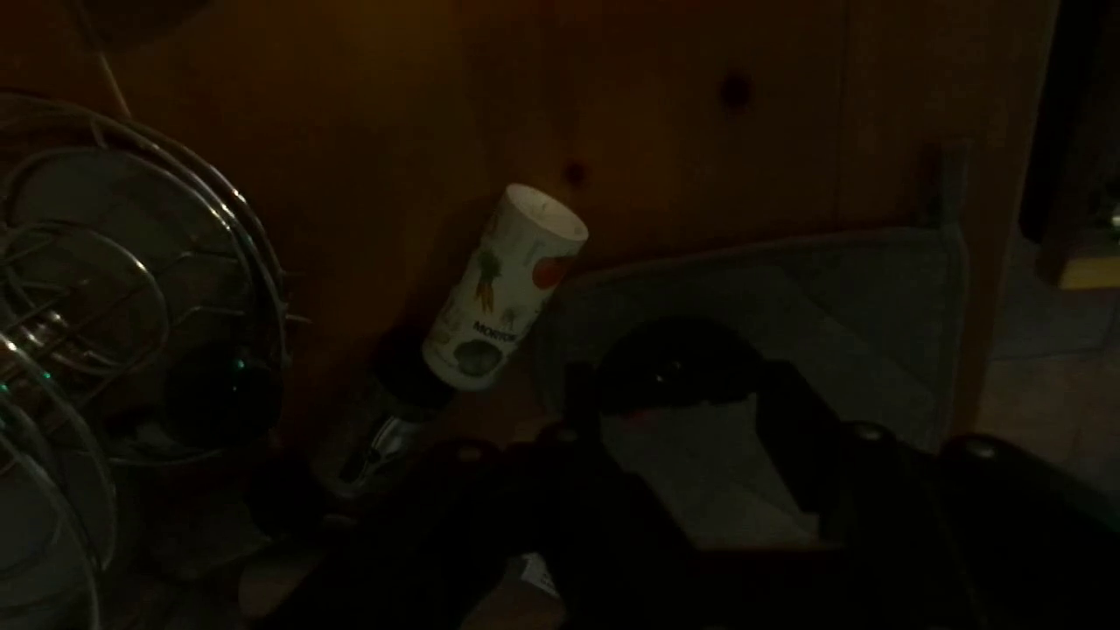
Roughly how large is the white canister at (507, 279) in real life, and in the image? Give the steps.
True size ≈ 9.7 cm
Edge pixels: (449, 383), (554, 199)
Apparent size = √((554 − 449)² + (383 − 199)²) = 212 px
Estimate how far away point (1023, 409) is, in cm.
136.0
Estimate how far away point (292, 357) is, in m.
0.341
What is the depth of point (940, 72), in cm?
26.4
